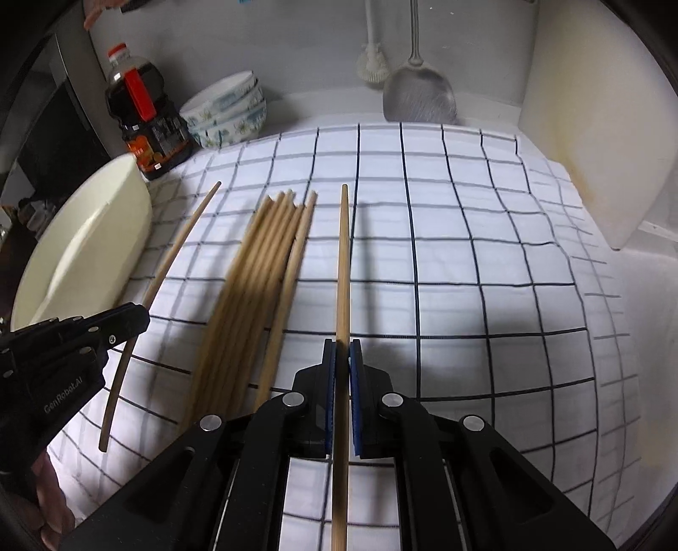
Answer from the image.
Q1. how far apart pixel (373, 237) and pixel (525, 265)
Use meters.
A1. It's about 0.124 meters.

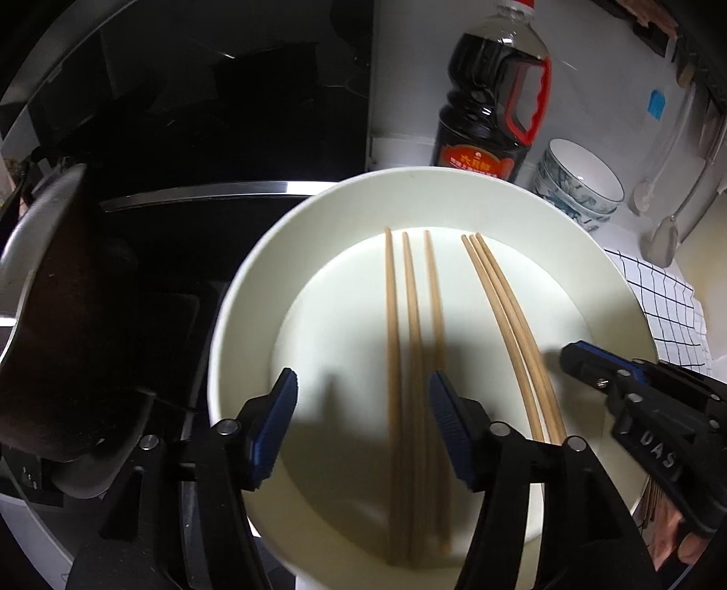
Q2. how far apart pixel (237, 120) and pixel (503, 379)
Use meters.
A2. It's about 0.335 meters.

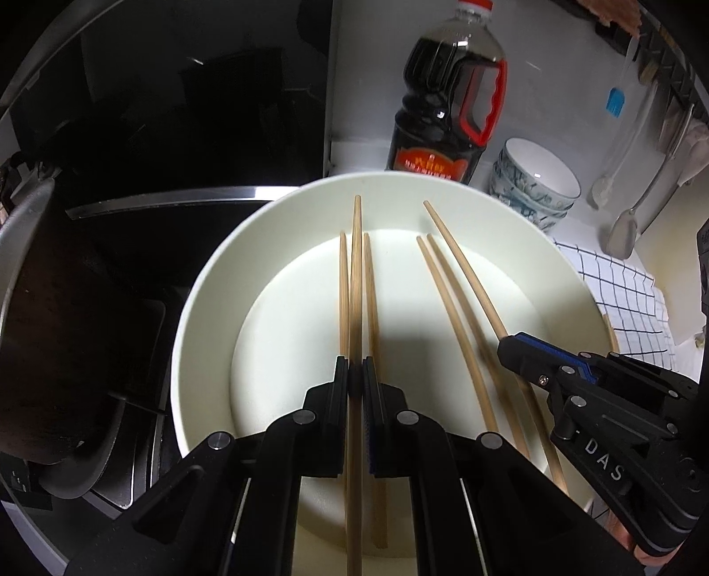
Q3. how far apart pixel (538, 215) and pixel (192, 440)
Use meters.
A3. It's about 0.365 meters.

